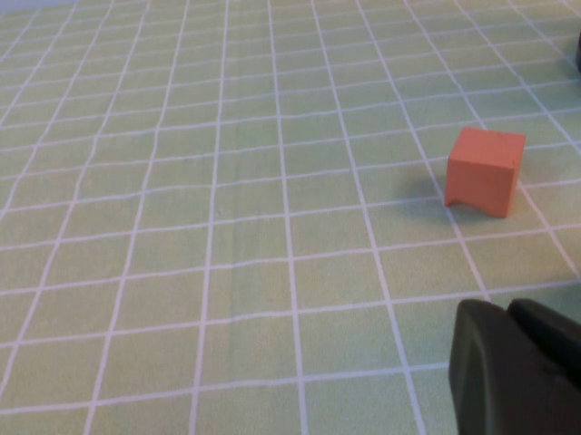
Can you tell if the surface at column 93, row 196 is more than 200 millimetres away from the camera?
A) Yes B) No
A
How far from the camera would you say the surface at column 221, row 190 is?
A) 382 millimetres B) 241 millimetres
A
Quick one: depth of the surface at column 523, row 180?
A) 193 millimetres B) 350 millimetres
B
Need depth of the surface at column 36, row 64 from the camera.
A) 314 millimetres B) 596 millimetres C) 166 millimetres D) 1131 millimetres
B
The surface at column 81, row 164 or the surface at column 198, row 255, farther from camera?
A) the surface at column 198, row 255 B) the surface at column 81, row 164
B
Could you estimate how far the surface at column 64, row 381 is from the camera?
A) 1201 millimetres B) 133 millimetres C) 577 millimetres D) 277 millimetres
D
